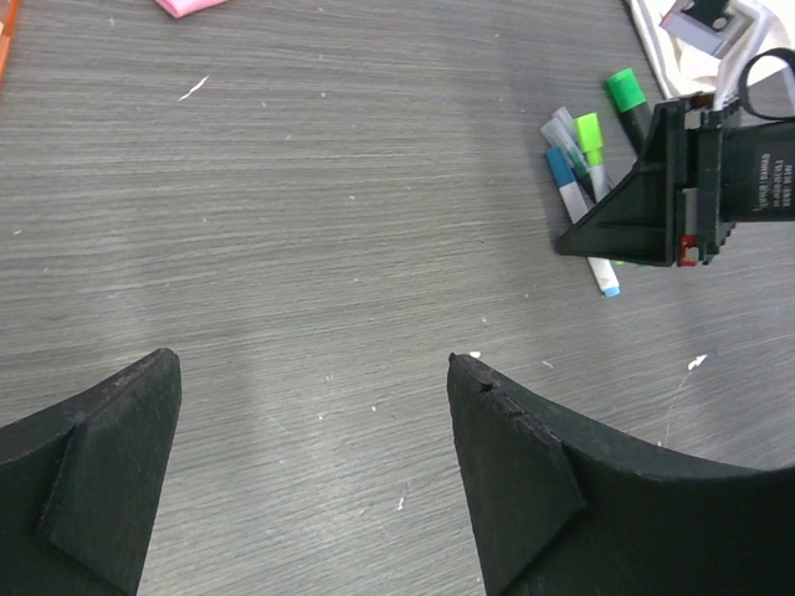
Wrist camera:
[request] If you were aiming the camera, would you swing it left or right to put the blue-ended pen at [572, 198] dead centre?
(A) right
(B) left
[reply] A
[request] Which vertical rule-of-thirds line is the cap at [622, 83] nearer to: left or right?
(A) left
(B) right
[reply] B
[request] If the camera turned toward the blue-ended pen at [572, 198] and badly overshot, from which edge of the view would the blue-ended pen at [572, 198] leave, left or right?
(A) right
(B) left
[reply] B
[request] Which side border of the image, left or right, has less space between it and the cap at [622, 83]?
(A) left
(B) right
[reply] B
